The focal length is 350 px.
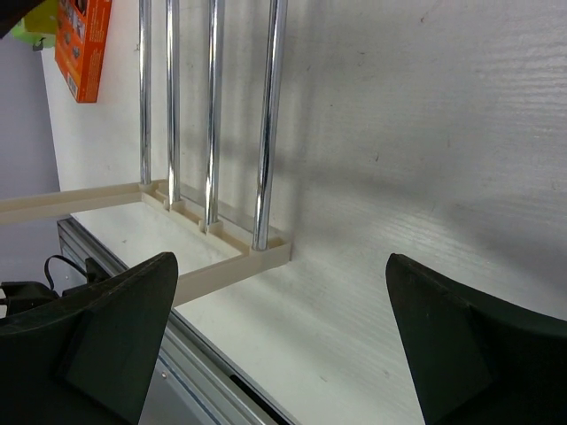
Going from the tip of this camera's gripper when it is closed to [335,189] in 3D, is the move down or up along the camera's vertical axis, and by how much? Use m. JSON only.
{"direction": "up", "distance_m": 0.032}

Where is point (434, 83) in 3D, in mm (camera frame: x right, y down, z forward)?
(71, -60, 161)

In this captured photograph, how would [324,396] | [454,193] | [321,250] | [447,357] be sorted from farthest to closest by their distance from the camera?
[324,396]
[321,250]
[454,193]
[447,357]

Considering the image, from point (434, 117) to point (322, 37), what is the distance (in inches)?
3.22

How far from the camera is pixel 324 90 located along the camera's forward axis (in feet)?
0.67

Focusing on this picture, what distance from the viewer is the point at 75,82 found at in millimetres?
444

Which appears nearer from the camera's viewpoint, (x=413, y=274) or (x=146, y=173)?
(x=413, y=274)

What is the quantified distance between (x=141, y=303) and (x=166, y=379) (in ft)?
1.38

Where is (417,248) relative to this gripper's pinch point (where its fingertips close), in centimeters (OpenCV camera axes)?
(7.4, 0.1, 3.3)

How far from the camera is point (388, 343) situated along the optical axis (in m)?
0.20

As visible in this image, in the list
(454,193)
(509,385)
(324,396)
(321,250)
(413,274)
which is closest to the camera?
(509,385)

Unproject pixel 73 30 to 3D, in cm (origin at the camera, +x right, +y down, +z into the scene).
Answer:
(-24.9, -21.6, 41.1)

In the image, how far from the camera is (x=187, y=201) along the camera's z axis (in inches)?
13.34

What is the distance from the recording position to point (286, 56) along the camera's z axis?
0.725 ft

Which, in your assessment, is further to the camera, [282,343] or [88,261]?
[88,261]

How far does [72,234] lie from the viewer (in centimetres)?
69.1

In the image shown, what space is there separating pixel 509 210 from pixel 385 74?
0.09 meters

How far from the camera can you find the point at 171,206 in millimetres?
302

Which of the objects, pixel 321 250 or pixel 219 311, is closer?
pixel 321 250

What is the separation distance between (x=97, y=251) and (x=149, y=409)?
0.891 ft

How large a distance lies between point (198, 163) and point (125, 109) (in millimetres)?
160

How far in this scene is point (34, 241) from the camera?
2.420ft

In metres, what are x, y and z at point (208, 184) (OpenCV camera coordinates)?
(-0.054, -0.020, 0.260)

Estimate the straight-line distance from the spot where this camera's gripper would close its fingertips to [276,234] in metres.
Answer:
0.11

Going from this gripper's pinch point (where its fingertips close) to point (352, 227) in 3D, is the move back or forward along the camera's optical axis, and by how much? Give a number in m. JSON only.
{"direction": "forward", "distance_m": 0.060}

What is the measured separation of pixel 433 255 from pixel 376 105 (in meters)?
0.08

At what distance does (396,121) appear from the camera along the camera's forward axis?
0.583 feet
